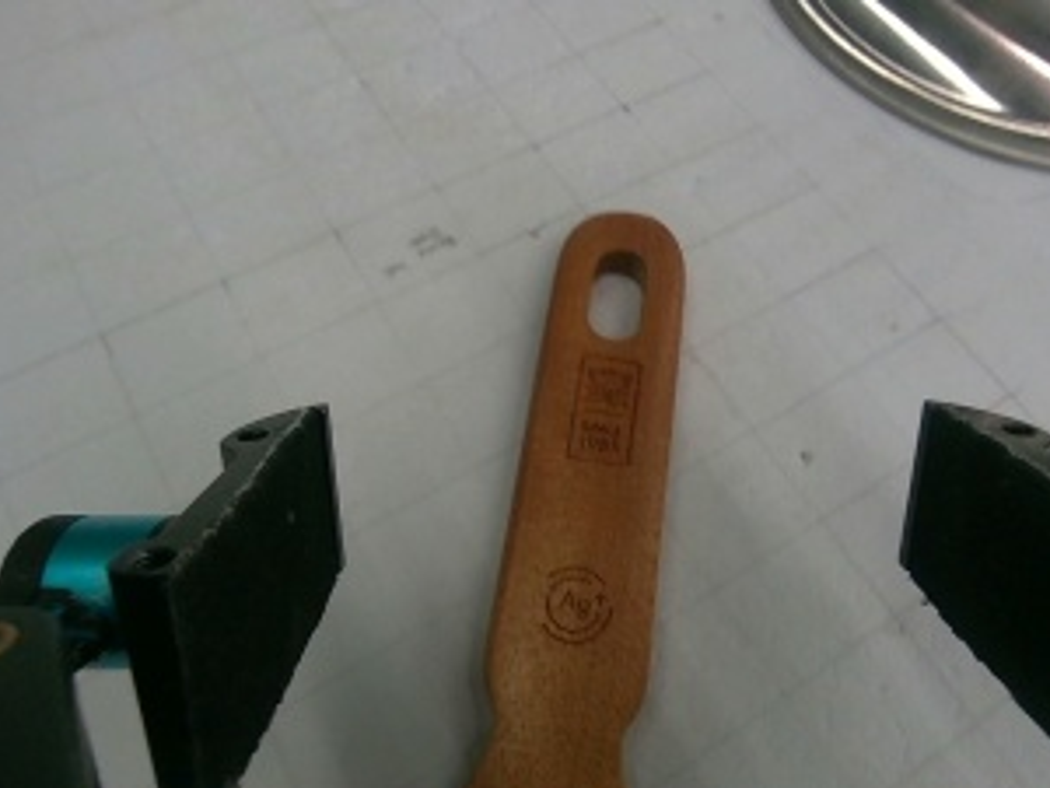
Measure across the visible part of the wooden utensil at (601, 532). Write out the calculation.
Real size ≈ 2.4 cm
Opposite edges: (508, 523), (658, 539)
Size in pixels = √((658 − 508)² + (539 − 523)²) = 151 px
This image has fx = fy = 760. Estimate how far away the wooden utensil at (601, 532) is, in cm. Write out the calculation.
Distance = focal length × real size / size in pixels = 760 × 2.4 / 151 = 12.1 cm
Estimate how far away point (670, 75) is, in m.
0.18
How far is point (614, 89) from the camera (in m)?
0.17
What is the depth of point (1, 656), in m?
0.06
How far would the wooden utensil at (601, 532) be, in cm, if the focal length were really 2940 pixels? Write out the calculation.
Distance = focal length × real size / size in pixels = 2940 × 2.4 / 151 = 46.7 cm
